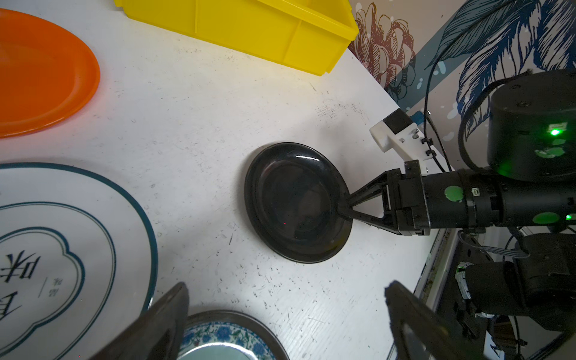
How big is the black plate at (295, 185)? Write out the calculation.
Real size ~ 14.7 cm
Endpoints: (290, 142), (304, 262)
Size in the image = sqrt((304 - 290)**2 + (262 - 142)**2) = 121 px
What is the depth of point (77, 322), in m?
0.148
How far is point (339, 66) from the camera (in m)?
0.468
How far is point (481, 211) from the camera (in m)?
0.188
